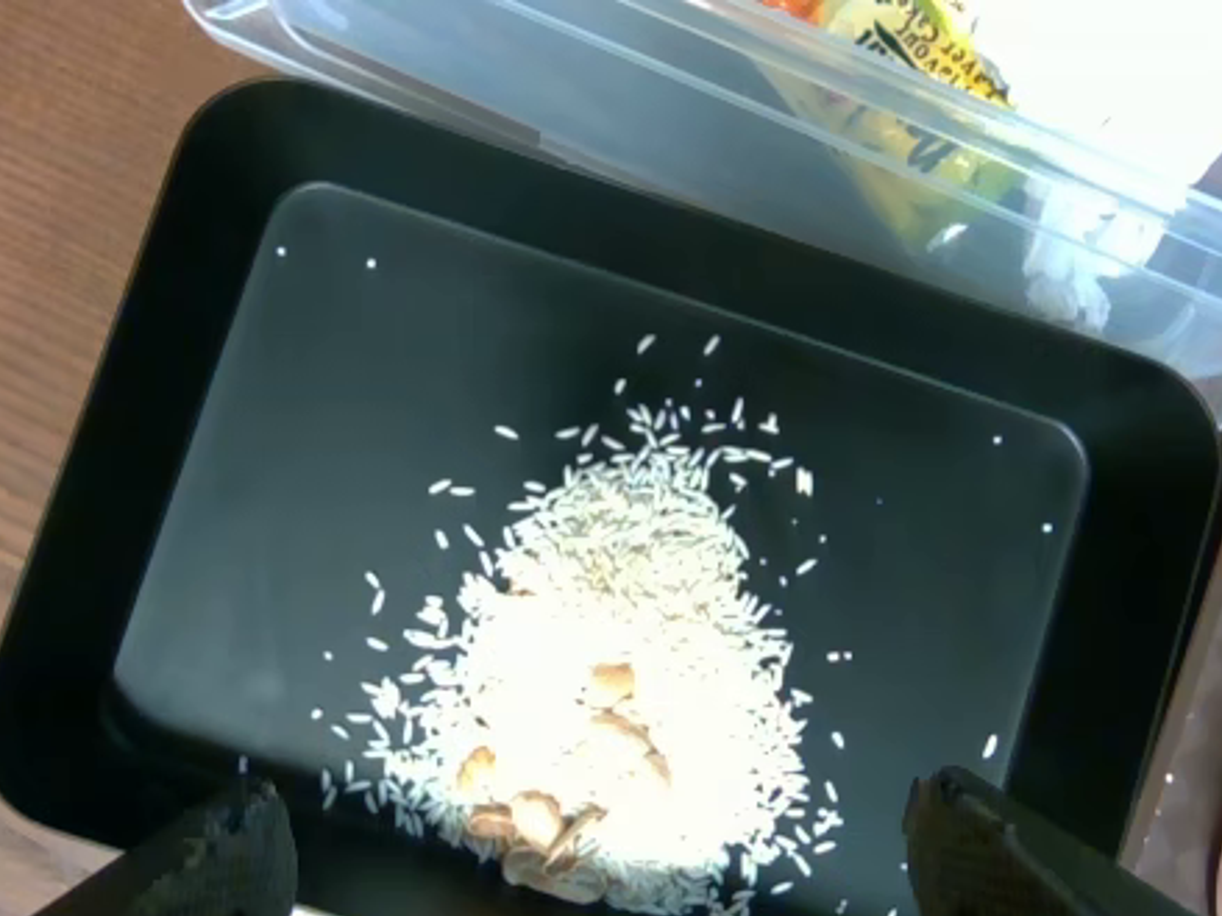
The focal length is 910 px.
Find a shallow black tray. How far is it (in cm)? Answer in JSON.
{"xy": [402, 290], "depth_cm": 25.4}
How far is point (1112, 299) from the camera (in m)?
0.214
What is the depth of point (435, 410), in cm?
25.2
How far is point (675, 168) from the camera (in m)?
0.240
